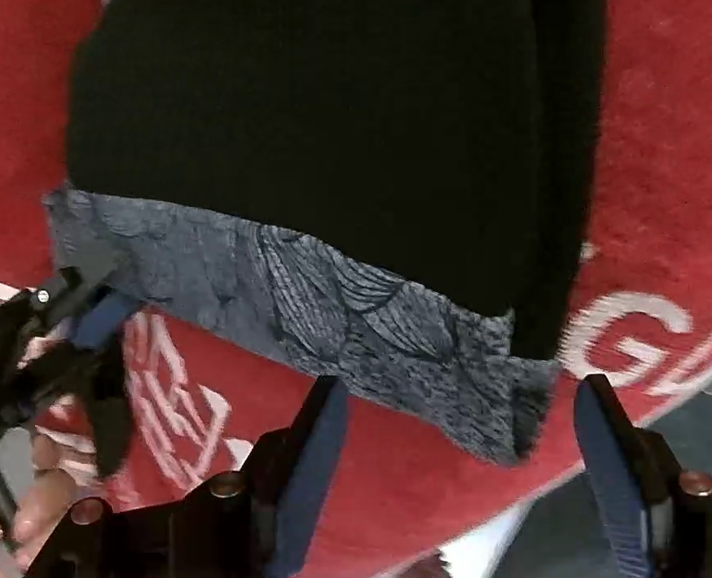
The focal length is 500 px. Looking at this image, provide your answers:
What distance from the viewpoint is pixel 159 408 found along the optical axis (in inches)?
13.16

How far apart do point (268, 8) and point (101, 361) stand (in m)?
0.245

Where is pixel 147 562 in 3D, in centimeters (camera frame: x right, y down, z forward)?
(-3.9, 4.7, 7.3)

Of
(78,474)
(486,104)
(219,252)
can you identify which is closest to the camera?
(486,104)

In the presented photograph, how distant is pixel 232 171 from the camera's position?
14.7 cm

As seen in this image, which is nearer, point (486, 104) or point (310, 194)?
point (486, 104)

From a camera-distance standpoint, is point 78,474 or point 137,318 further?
point 78,474

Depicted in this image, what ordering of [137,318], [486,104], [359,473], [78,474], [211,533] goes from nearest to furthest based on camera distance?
[211,533] < [486,104] < [359,473] < [137,318] < [78,474]

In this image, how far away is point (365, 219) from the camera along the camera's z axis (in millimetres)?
121

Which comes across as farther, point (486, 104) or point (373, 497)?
point (373, 497)

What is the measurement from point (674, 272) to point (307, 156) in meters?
0.097

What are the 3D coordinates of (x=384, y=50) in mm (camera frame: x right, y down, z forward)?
(4, -51, 100)

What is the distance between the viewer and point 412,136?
0.104m

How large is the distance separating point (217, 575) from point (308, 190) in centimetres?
9.5

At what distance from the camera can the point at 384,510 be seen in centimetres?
21.8

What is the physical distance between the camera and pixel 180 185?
0.167m

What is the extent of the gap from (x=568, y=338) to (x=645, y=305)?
2.3 centimetres

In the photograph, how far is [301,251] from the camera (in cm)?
14.0

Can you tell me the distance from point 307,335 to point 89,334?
6.99 inches

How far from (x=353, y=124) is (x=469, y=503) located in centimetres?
15.7

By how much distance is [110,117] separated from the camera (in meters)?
0.184

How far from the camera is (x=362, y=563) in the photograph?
280 millimetres

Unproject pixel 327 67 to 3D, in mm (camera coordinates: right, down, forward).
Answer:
(-9, -52, 112)
